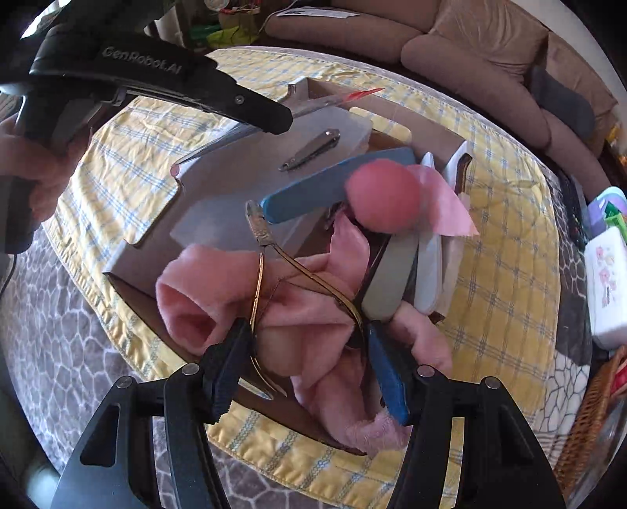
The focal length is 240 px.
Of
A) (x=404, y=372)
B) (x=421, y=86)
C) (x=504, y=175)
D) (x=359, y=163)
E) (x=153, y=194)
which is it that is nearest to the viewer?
(x=404, y=372)

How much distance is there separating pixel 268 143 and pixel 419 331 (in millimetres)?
166

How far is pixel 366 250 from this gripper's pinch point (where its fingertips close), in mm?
53

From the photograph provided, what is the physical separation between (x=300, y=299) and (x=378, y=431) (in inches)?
2.83

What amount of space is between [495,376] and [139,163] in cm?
44.2

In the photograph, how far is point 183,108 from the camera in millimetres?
269

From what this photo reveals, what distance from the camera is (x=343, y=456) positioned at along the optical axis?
12.5 centimetres

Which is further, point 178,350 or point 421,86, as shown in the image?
point 421,86

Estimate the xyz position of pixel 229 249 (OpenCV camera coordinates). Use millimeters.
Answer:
(-46, -7, 138)

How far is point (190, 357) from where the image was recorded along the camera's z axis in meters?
0.100

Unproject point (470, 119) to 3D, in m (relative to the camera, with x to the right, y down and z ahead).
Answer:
(0.277, -0.240, 0.288)

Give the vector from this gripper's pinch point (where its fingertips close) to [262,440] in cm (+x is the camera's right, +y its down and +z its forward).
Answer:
(-3.2, 8.8, 0.1)

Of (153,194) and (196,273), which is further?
(153,194)

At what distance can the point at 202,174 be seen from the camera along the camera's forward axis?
15.0 centimetres

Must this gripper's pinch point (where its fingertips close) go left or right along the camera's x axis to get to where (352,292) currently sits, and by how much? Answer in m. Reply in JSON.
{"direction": "right", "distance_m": 0.022}

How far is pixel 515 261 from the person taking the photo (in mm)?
188

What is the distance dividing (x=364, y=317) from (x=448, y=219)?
0.077 meters

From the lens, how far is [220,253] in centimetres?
11.2

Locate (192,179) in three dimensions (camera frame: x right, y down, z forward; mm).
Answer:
(-79, -56, 145)

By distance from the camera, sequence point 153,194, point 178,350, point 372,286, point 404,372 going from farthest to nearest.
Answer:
1. point 153,194
2. point 372,286
3. point 178,350
4. point 404,372

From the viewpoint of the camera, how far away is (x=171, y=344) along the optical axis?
0.099 metres

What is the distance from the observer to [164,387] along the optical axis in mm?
62

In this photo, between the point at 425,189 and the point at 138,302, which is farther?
the point at 425,189

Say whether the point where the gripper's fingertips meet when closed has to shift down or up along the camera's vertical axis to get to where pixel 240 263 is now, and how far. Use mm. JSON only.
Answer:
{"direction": "up", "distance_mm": 35}

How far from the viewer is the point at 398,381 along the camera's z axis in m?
0.071

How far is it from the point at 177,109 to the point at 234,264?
1.043 ft

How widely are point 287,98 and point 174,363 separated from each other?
0.251 m
